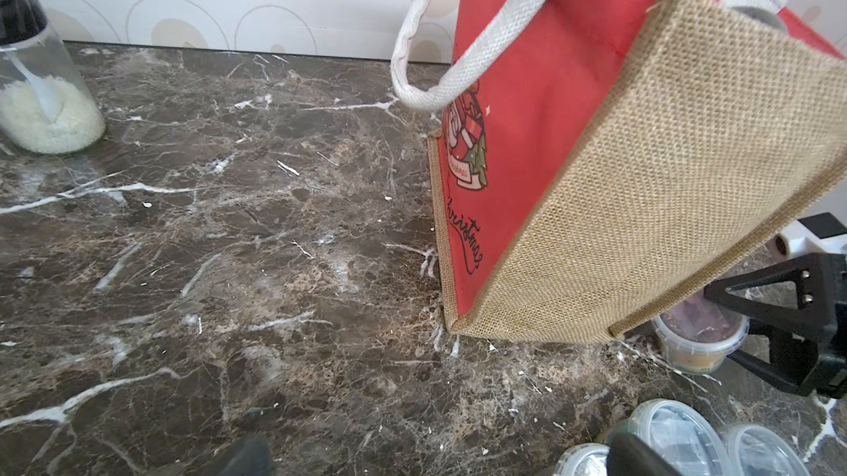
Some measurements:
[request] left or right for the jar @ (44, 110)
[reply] left
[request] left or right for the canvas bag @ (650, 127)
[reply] right
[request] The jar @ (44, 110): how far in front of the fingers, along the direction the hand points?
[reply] 22.7 centimeters
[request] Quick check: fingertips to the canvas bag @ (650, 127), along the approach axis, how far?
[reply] 10.7 centimeters
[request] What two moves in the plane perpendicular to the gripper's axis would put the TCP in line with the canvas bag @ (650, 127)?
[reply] right: 9.9 centimeters; up: 6.6 centimeters
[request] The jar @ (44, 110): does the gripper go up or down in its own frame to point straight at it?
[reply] up
